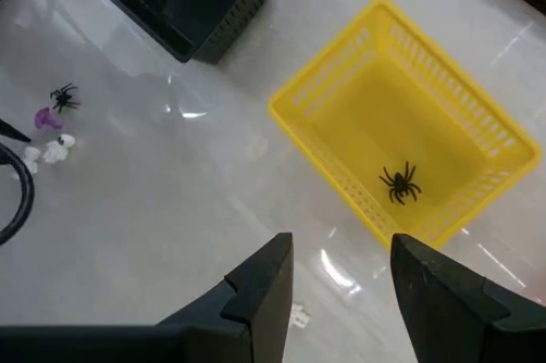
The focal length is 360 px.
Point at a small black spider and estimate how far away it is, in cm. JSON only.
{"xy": [400, 186], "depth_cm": 28.4}
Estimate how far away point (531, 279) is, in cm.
26.7
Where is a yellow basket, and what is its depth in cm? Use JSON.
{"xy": [381, 108], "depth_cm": 29.1}
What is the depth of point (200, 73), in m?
0.332
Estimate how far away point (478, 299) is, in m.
0.068
